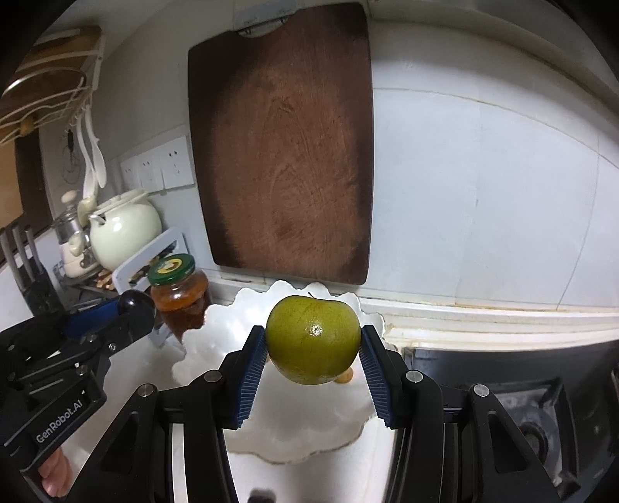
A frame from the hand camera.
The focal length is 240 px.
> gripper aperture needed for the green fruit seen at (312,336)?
Probably around 1.8 in.
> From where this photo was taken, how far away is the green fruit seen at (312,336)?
It's 4.0 in away.
